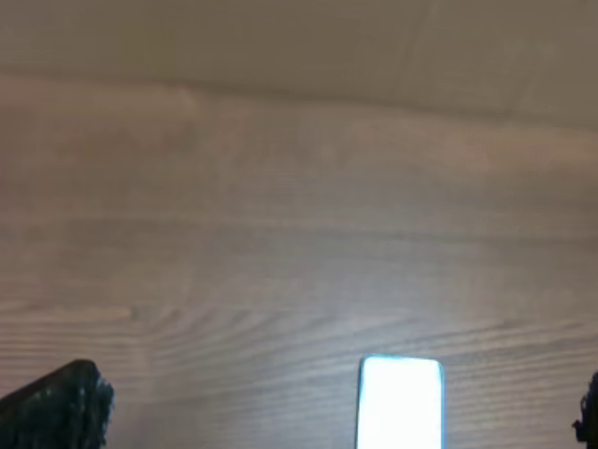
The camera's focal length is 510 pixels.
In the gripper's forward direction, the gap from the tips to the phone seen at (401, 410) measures 255 millimeters.
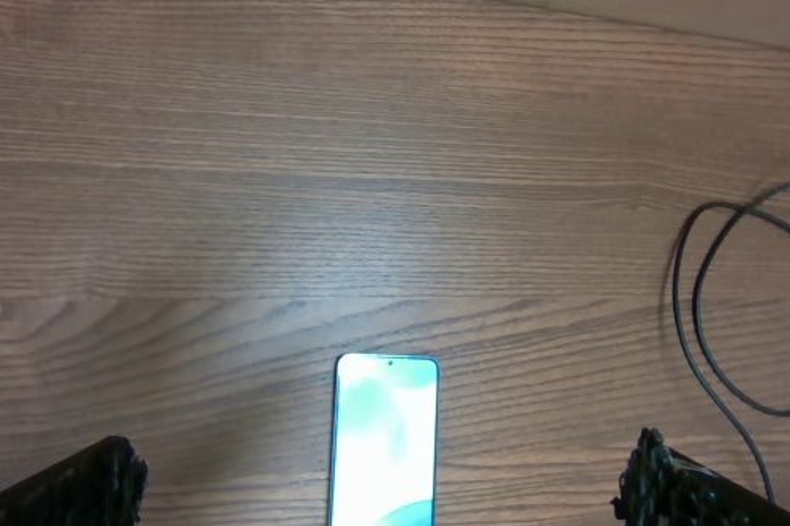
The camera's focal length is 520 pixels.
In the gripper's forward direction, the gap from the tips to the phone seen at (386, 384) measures 227 millimeters.
